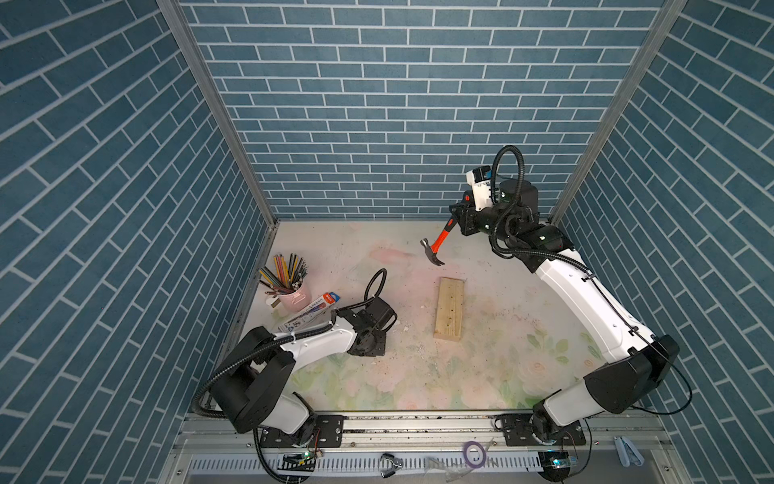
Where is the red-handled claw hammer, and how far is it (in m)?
(430, 251), 0.863 m
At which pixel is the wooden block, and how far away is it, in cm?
(448, 325), 89.8 cm
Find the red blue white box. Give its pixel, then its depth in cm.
(327, 300), 98.4 cm
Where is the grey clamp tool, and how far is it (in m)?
(628, 454), 0.711 m
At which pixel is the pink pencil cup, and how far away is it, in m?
(296, 301), 0.903 m
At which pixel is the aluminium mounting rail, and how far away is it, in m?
(406, 449), 0.731 m
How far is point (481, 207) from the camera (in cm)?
64.7
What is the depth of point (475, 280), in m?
1.053
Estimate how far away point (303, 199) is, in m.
1.192
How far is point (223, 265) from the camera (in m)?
0.938
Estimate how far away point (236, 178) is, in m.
1.023
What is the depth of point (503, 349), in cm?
89.7
